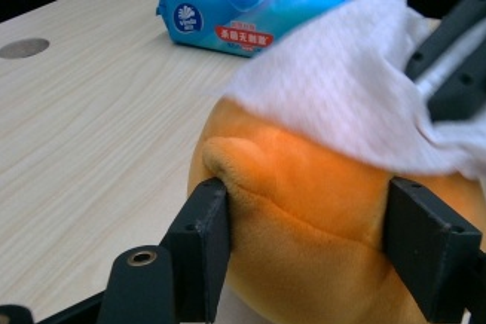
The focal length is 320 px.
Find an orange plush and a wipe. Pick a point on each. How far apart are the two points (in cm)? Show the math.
Orange plush: pixel (311, 274), depth ≈ 8.7 cm
Wipe: pixel (326, 85), depth ≈ 10.5 cm
Difference in the image plane ≈ 5.7 cm
Depth difference = 10.5 - 8.7 = 1.8 cm
Distance = sqrt(difference in the image plane^2 + depth difference^2) = sqrt(5.7^2 + 1.8^2) = 6.0 cm
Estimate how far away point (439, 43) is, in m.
0.104
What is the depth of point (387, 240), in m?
0.089
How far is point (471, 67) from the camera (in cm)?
9.5
